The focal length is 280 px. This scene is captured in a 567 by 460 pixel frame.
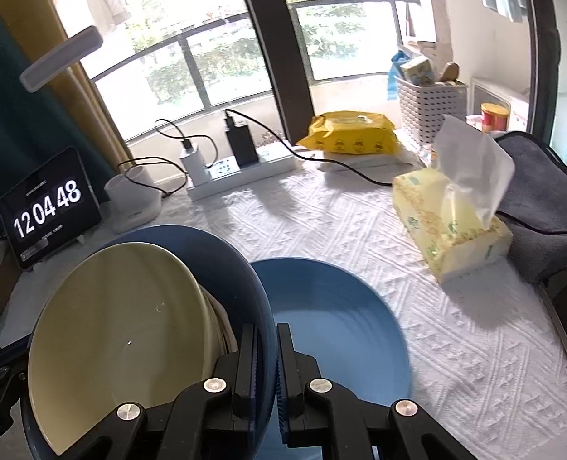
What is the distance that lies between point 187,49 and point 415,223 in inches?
74.90

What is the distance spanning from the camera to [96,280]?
5.21 inches

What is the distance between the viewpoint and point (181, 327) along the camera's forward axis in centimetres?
12.5

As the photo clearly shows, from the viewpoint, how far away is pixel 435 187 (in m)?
0.251

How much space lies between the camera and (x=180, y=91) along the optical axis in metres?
1.703

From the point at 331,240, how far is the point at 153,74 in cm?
192.6

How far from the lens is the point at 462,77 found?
5.299 feet

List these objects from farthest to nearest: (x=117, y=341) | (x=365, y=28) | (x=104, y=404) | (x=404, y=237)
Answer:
(x=365, y=28), (x=404, y=237), (x=117, y=341), (x=104, y=404)

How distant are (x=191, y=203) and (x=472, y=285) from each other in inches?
16.17

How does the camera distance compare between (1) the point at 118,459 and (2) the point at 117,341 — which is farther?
(2) the point at 117,341

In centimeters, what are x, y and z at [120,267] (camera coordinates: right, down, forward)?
(-9.0, 1.9, 13.4)

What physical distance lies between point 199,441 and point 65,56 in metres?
0.489

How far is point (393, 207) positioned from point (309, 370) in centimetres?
28.3

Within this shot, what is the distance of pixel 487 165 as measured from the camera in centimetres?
20.1

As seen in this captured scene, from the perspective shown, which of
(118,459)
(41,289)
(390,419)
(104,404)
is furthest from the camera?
(41,289)

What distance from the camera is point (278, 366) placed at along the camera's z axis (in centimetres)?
8.8

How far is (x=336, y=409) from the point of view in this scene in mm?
64

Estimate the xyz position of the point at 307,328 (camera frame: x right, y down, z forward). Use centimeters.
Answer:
(2.1, 8.1, 21.9)

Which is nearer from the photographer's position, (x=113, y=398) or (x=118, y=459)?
(x=118, y=459)

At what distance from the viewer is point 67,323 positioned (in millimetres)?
121

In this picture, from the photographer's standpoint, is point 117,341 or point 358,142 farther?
point 358,142

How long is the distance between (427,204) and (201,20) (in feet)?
6.194

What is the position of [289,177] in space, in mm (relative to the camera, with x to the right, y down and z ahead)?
(10, -82, 430)
